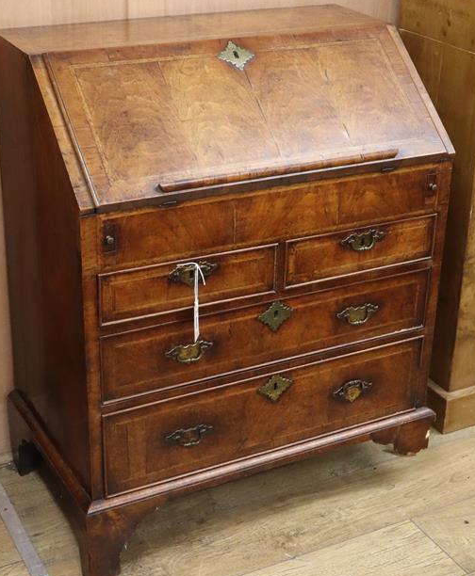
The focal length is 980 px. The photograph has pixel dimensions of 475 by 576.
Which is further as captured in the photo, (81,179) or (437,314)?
(437,314)

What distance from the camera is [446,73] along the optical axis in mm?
2542

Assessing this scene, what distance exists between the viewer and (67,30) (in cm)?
223

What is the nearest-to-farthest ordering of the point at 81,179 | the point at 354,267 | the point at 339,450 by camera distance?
the point at 81,179
the point at 354,267
the point at 339,450

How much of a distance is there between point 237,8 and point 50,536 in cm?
141

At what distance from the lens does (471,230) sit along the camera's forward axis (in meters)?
2.59

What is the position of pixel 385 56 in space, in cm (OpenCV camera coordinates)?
(35, -54, 230)

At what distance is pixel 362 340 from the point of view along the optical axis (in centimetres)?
238

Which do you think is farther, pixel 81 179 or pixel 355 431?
pixel 355 431

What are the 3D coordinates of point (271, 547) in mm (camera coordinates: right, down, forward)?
(84, 637, 2387)

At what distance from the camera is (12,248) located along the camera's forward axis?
241 cm

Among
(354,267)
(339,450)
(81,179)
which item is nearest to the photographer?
(81,179)

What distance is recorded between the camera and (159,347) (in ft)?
6.94

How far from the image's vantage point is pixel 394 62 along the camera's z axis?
2298mm

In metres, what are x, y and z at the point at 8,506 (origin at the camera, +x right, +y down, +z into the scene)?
(-0.59, 0.56, 2.49)

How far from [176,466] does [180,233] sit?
58 cm

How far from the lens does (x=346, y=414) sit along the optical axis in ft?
8.07

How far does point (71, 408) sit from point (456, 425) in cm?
121

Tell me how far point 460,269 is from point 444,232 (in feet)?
1.04

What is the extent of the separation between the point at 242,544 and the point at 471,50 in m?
1.35

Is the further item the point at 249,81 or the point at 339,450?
the point at 339,450

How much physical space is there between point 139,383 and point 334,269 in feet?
1.70

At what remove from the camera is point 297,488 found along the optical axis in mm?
2592
